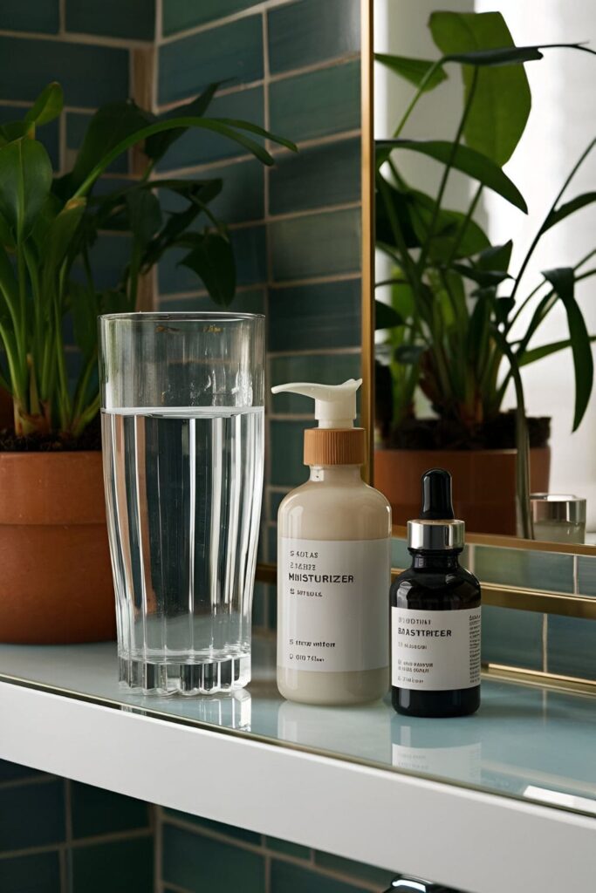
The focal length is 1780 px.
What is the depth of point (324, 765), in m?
0.663
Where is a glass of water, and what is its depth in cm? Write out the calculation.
Pixel: (182, 494)
Opposite edges: (182, 315), (185, 693)
Span in pixels = sqrt((185 - 182)^2 + (693 - 315)^2) = 378 px
True span: about 16.2 cm
Distance from the camera = focal length * true span / span in pixels = 1780 * 16.2 / 378 = 76.3 cm
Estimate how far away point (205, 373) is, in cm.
75.5
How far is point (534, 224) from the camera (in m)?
0.772
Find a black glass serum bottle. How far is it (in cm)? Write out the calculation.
Pixel: (435, 614)
Opposite edges: (435, 469), (435, 715)
Span in pixels = 715 - 469 = 246 px
True span: about 9.8 cm
Distance from the camera = focal length * true span / span in pixels = 1780 * 9.8 / 246 = 70.9 cm
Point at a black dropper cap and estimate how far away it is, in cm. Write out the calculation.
Pixel: (436, 516)
Opposite edges: (435, 551), (438, 468)
Span in pixels = sqrt((438 - 435)^2 + (551 - 468)^2) = 83 px
True span: about 3.3 cm
Distance from the camera = focal length * true span / span in pixels = 1780 * 3.3 / 83 = 70.8 cm
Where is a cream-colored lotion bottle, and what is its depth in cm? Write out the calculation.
Pixel: (334, 563)
Opposite edges: (332, 386), (334, 703)
Span in pixels = sqrt((334 - 332)^2 + (703 - 386)^2) = 317 px
True span: about 13.0 cm
Distance from the camera = focal length * true span / span in pixels = 1780 * 13.0 / 317 = 73.0 cm
